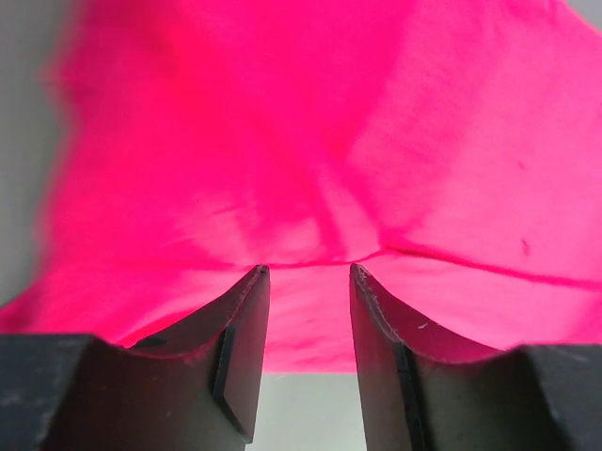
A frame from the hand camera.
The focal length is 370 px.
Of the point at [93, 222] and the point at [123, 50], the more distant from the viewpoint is the point at [93, 222].
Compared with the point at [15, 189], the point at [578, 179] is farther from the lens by 6.3 inches.
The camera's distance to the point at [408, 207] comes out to 10.4 inches.
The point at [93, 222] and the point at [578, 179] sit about 15.3 inches from each other.
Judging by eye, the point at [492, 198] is 11.7 inches from the camera.
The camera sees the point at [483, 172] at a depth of 11.1 inches.
